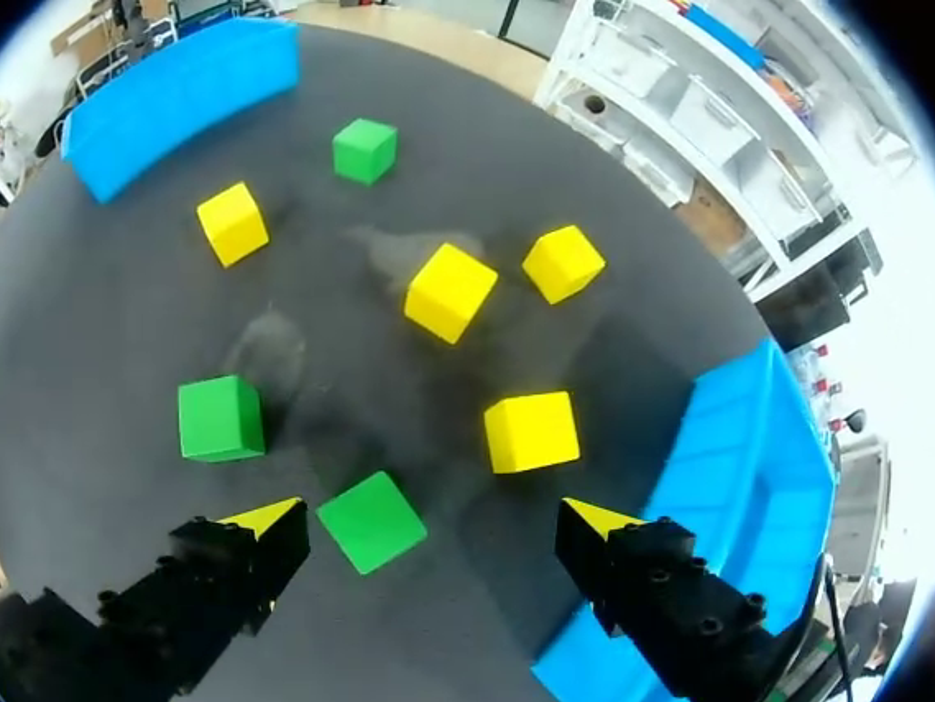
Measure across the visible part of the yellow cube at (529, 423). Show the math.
Actual size ≈ 3.0 cm
Endpoints: (524, 394), (537, 469)
Apparent size = √((537 - 524)² + (469 - 394)²) = 76 px
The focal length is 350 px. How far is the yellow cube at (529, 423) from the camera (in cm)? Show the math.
Distance = focal length × actual size / apparent size = 350 × 3.0 / 76 = 13.8 cm
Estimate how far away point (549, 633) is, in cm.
13.7
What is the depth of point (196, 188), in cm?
16.9
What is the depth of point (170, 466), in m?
0.127
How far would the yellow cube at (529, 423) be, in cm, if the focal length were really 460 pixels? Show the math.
Distance = focal length × actual size / apparent size = 460 × 3.0 / 76 = 18.2 cm
